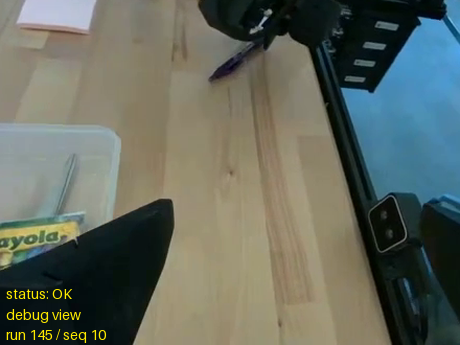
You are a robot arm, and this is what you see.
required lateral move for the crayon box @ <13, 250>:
left
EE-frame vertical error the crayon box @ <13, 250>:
0.07 m down
